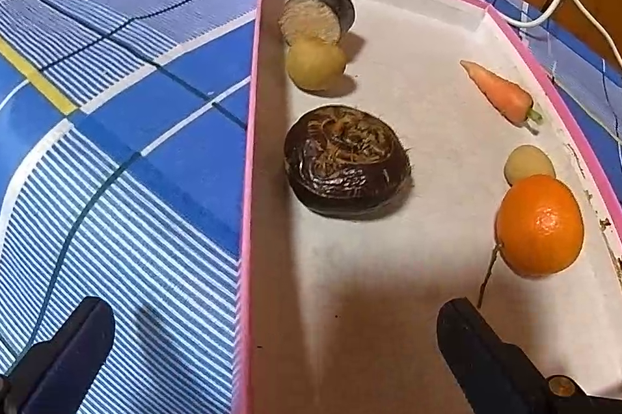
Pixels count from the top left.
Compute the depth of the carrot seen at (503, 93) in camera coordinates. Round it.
21 centimeters.
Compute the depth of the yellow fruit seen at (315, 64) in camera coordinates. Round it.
18 centimeters.
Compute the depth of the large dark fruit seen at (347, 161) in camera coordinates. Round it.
14 centimeters.
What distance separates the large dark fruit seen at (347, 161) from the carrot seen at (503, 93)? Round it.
15 centimeters.
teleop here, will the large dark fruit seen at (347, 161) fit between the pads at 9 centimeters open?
Yes.
